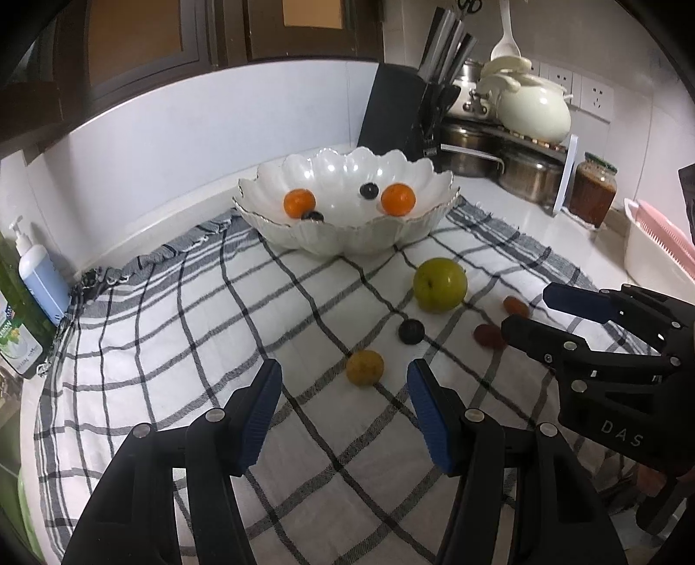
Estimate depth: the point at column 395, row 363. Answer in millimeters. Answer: 197 mm
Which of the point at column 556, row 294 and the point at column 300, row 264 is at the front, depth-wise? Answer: The point at column 556, row 294
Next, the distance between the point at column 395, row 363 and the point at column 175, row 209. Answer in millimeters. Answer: 388 mm
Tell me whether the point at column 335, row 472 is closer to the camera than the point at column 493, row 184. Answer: Yes
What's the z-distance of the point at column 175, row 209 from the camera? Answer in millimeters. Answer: 345 mm
